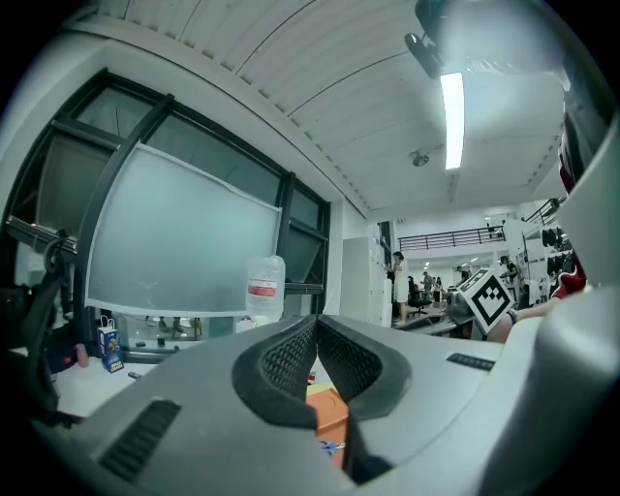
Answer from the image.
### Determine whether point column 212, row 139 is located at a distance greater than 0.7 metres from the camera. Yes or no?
yes

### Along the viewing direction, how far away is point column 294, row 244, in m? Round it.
Point column 294, row 244 sits about 2.00 metres away.

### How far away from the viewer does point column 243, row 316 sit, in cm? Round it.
133 centimetres or so.

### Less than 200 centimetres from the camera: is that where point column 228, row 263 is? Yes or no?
yes

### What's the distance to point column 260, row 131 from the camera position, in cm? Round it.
It's 125 centimetres away.

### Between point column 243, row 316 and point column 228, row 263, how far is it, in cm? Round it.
57 centimetres

